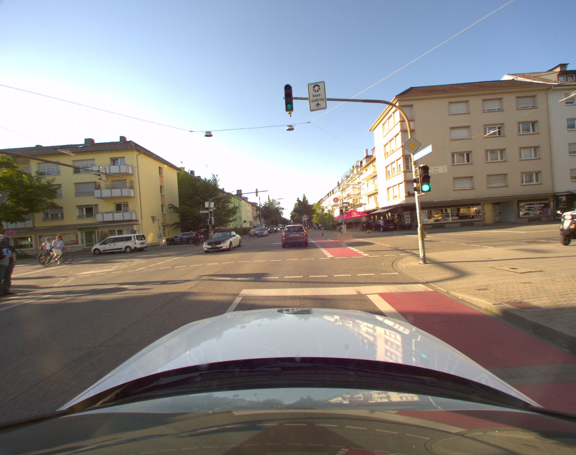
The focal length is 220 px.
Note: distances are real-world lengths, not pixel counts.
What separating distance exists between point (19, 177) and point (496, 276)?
37.7 meters

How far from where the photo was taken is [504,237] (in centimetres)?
1189

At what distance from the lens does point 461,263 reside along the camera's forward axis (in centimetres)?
663

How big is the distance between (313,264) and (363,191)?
34149 mm

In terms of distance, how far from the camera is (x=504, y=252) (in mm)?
7591

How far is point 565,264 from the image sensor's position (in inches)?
213

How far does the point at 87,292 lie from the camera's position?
617 cm

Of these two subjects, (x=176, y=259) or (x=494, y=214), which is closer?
(x=176, y=259)

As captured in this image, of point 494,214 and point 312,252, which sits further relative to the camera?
point 494,214

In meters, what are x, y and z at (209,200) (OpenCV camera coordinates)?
(-11.67, -3.54, 30.65)

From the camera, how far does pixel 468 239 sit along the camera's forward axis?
12084mm

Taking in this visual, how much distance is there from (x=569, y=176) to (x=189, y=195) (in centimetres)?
4609

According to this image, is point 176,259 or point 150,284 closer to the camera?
point 150,284

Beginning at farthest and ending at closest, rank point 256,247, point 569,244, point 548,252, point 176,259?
point 256,247, point 176,259, point 569,244, point 548,252

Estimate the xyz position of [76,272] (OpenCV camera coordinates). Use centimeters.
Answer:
(-1084, 228, 1084)

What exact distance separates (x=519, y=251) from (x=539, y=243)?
311 cm

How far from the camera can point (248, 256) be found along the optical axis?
1079 centimetres

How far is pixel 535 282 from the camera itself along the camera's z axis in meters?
4.42

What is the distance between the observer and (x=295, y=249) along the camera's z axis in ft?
41.9

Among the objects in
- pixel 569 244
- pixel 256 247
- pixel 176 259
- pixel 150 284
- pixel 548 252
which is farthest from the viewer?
pixel 256 247

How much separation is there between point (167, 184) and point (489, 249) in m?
37.2

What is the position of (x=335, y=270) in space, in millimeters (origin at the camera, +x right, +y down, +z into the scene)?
(1398, 1378, 6884)

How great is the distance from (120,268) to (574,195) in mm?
48278
